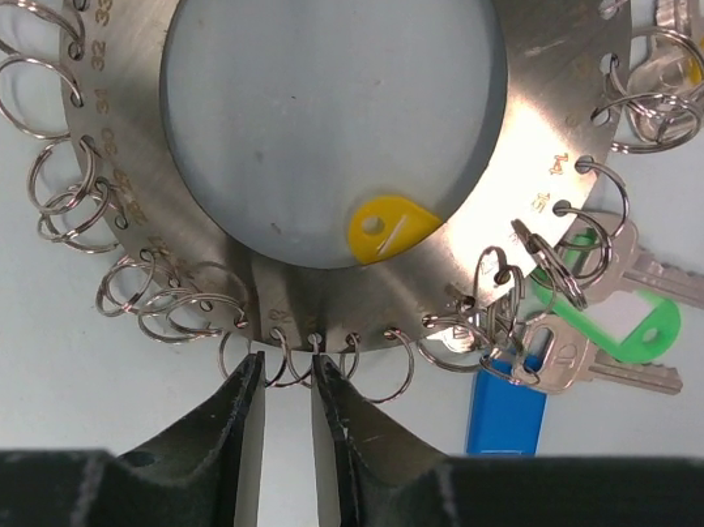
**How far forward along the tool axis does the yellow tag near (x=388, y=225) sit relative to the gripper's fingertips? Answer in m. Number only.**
0.028

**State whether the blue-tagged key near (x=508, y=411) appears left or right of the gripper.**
right

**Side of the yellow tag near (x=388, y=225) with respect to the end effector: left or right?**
right

